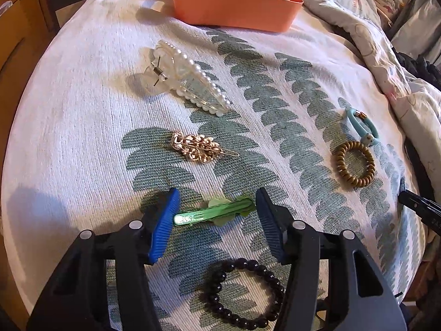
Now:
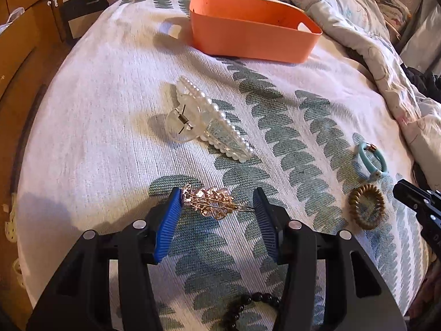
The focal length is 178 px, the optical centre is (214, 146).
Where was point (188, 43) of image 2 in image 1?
[170, 15]
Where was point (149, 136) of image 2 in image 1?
[126, 93]
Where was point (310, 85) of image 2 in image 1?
[292, 52]
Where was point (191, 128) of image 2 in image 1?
[165, 78]
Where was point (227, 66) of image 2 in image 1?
[206, 31]
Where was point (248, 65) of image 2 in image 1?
[228, 32]
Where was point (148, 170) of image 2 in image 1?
[122, 123]
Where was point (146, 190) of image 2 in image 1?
[118, 143]
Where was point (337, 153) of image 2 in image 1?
[322, 113]
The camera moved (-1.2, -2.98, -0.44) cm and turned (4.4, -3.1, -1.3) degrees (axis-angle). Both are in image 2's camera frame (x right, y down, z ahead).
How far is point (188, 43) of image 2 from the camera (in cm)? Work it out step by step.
Same point in image 1: (170, 15)
Lens distortion: too large to triangulate
Depth by eye ≈ 22.3 cm
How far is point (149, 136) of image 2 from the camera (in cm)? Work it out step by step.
Same point in image 1: (126, 93)
Lens distortion: too large to triangulate
Depth by eye ≈ 15.1 cm
